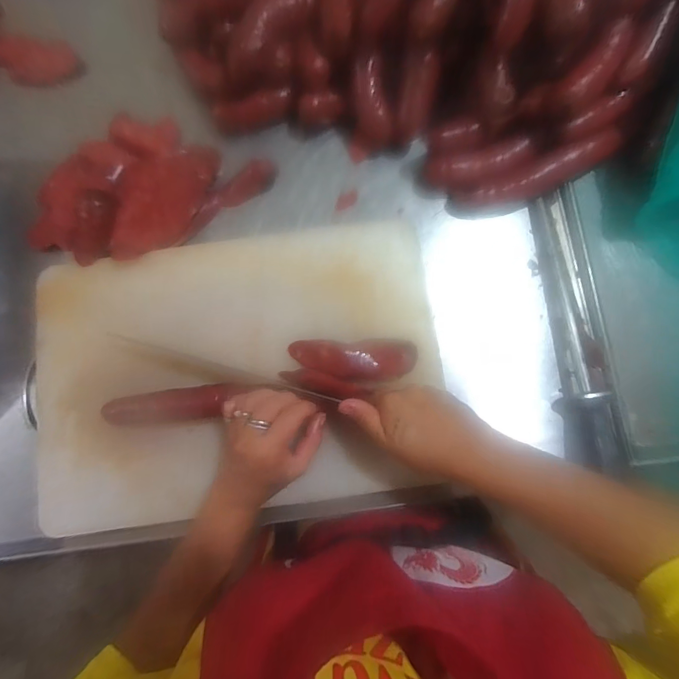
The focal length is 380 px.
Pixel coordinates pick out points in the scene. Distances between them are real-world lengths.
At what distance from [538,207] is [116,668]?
596mm

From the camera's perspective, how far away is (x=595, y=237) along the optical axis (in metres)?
0.45

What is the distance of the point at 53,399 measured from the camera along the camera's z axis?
416 mm

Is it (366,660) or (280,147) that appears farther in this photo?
(280,147)

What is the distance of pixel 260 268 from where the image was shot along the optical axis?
446 mm

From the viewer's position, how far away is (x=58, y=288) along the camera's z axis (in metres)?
0.44

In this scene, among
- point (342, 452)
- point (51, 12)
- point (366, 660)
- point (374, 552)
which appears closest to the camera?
point (366, 660)

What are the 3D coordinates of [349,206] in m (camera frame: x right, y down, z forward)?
(0.013, -0.165, 0.471)

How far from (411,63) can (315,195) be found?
0.17 meters

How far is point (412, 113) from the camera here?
1.446 feet

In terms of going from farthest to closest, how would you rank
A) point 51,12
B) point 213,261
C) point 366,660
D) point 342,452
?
point 51,12
point 213,261
point 342,452
point 366,660

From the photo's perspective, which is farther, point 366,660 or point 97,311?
point 97,311

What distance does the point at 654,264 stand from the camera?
0.45 metres

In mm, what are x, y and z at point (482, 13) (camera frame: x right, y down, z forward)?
(140, -319, 374)

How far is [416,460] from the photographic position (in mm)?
326

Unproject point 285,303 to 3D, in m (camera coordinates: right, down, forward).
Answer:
(-0.061, -0.041, 0.430)

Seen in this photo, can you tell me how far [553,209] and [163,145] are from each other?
18.99 inches

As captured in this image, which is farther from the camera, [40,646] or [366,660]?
[40,646]

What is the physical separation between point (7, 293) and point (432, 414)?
0.54 metres

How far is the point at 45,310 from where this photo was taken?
1.432ft

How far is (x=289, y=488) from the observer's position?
0.38 m

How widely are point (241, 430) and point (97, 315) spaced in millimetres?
234

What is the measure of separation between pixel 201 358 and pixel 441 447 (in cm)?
27.5
